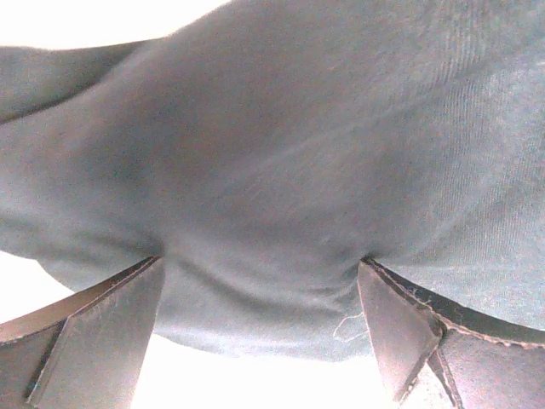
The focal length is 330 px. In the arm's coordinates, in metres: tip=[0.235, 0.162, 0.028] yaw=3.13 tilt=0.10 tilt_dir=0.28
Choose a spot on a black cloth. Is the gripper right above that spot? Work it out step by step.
Black cloth: at (278, 142)
Going straight down, the gripper lands at: (259, 262)
Gap right in the picture: about 0.006 m
Gap up in the picture: about 0.059 m
Picture right, in the arm's axes = (cos(yaw), sin(yaw)) = (cos(3.13), sin(3.13)) = (-1.000, 0.012)
Picture up, in the arm's axes = (-sin(yaw), cos(yaw)) = (-0.012, -1.000)
Move = gap right * picture right + gap up * picture up = 0.006 * (-1.000, 0.012) + 0.059 * (-0.012, -1.000) = (-0.007, -0.059) m
Goal = tip + move = (0.235, 0.162) + (-0.007, -0.059) = (0.228, 0.103) m
Length of the move = sqrt((-0.007)^2 + (-0.059)^2) = 0.059 m
Lined up (within 0.02 m)? 0.059 >= 0.02, so no
